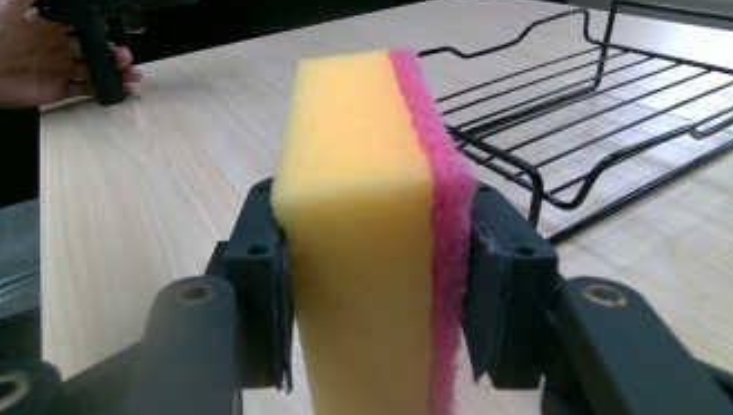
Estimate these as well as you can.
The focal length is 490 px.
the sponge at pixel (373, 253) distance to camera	0.08 metres
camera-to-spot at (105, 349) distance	0.19 metres
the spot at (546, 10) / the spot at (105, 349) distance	0.59 metres
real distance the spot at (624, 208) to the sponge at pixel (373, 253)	0.21 metres
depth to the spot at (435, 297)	0.08 metres
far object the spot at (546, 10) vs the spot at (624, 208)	The spot at (546, 10)
